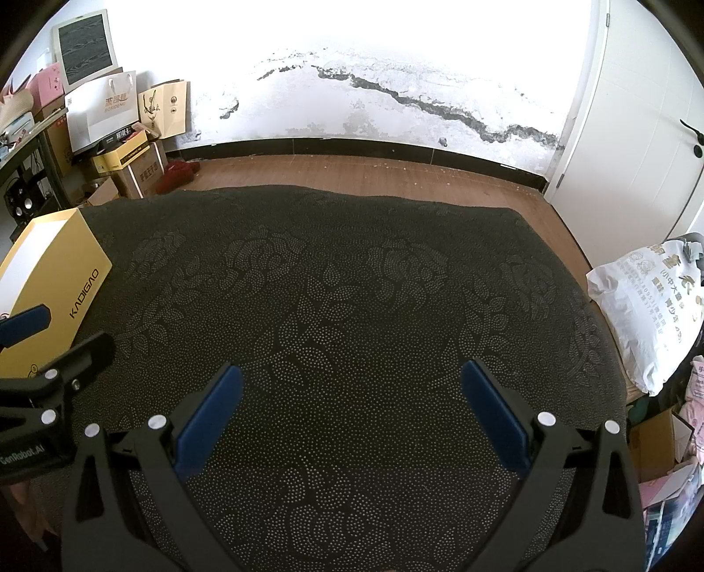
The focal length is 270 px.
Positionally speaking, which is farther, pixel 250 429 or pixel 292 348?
pixel 292 348

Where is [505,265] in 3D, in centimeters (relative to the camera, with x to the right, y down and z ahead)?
(19.1, -2.9, 30.0)

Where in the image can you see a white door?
[637,131]

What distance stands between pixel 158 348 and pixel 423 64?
148.2cm

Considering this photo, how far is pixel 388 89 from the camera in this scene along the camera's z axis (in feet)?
3.565

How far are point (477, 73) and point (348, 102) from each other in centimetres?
70.7

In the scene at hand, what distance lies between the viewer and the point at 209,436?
0.073 metres

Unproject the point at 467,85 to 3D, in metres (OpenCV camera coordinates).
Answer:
(0.587, -1.043, 1.000)

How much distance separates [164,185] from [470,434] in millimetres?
1643

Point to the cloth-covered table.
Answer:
(352, 263)

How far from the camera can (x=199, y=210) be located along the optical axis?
1.113 ft

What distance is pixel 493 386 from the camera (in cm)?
8.4

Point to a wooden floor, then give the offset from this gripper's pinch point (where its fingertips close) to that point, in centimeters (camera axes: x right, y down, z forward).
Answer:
[352,169], offset (-1.0, -64.7, 117.1)

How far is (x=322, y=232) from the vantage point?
1.032 ft

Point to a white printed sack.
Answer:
(642, 308)

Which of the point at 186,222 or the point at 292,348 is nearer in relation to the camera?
the point at 292,348

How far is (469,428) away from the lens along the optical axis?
0.182m

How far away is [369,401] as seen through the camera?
19.6 centimetres

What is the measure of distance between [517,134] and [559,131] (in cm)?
32.0

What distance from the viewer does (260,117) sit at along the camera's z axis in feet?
3.995

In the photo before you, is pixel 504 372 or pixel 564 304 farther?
pixel 564 304
